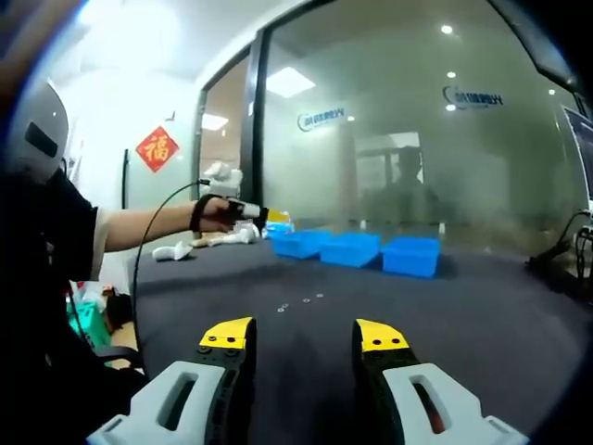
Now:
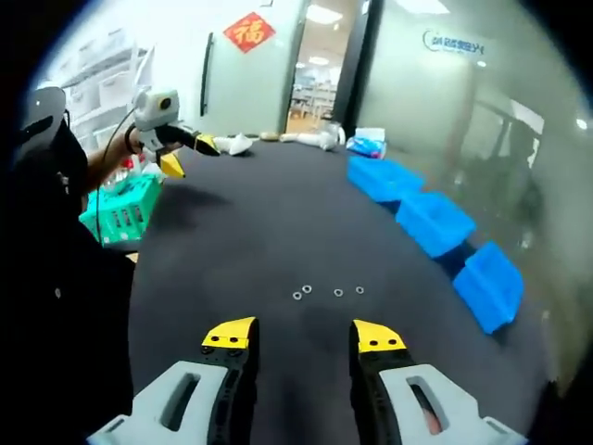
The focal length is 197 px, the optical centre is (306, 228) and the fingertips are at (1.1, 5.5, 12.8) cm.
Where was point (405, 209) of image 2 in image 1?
[325, 250]
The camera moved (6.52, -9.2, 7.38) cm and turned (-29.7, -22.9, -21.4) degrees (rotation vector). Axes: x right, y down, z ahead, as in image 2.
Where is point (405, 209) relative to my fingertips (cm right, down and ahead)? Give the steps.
In image 1: (325, 250)
Lens distortion: small
Corrected for the turn = (325, 250) rotated by (29.7, 22.9, 21.4) degrees = (427, 165)
Parallax in y = 165 − 209 = -44 px
Pixels from centre = 165 − 228 = -63 px
Depth = (focal length × move down − pixels from centre × move ahead) ÷ parallax = (197 × (-9.2) − (-63) × 7.38) ÷ (-44) = (-1812.4 − (-464.94)) ÷ (-44) = -1347.46 ÷ (-44) = 30.6 cm
Right of the camera ≈ 17.1 cm
Down from the camera ≈ -3.2 cm
Offset = (right, down, depth) − fingertips = (17.1, -3.2, 30.6) − (1.1, 5.5, 12.8) = (16.0, -8.7, 17.8) cm
Would closing now pinch that exact spot? no
